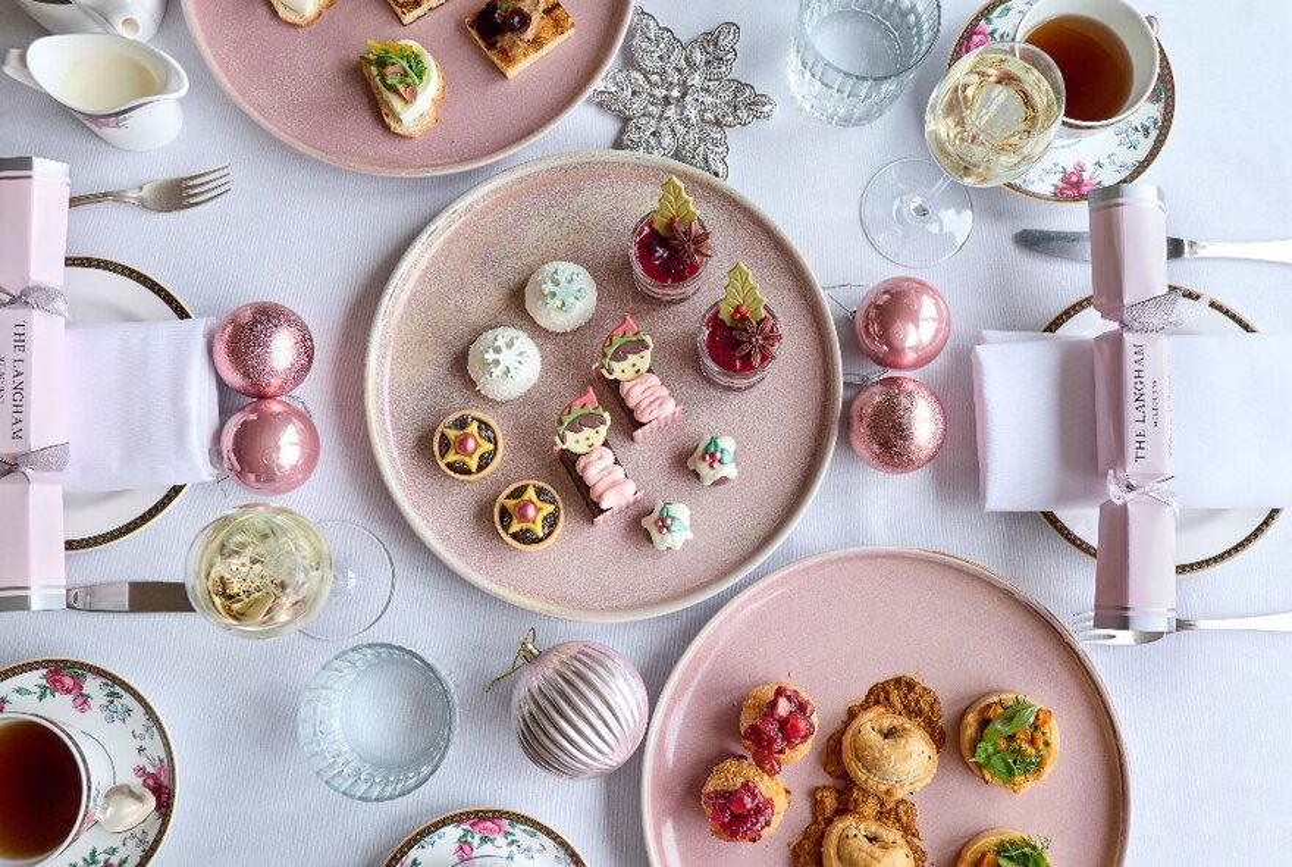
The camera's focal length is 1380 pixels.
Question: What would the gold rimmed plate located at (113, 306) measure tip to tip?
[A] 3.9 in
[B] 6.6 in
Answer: B

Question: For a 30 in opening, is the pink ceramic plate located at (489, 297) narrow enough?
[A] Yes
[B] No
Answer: A

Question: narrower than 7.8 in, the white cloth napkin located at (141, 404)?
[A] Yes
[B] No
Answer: A

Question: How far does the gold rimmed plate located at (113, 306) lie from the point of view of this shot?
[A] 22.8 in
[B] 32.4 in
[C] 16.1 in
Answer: B

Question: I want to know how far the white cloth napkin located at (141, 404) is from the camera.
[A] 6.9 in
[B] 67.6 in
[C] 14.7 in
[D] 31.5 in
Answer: D

